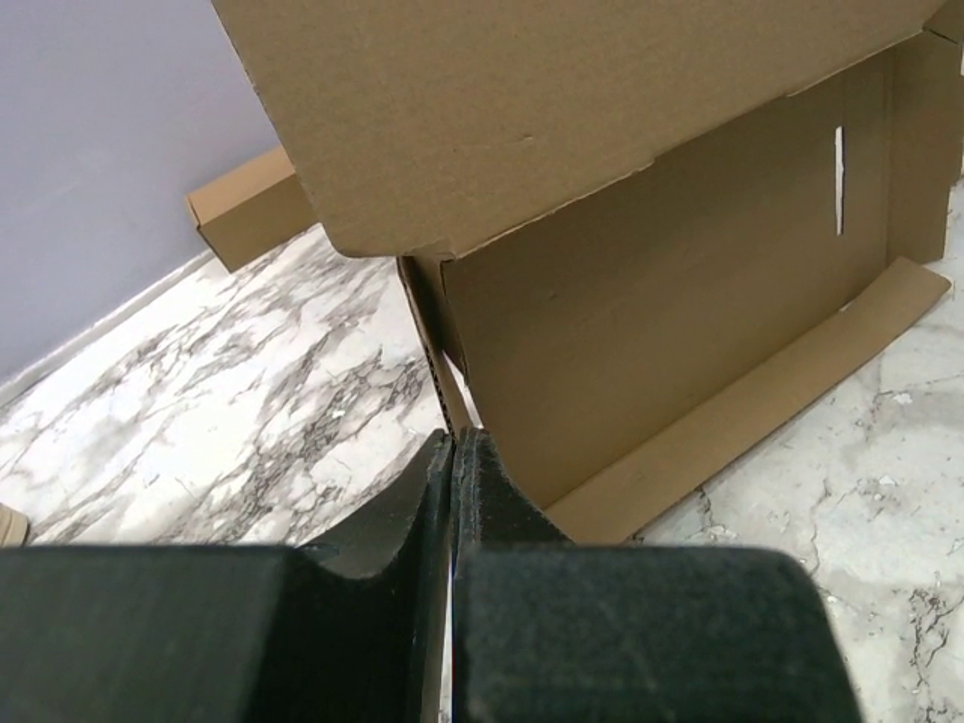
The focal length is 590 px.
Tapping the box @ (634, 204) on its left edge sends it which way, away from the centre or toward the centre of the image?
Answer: away from the centre
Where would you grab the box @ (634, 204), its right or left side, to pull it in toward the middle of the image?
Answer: left
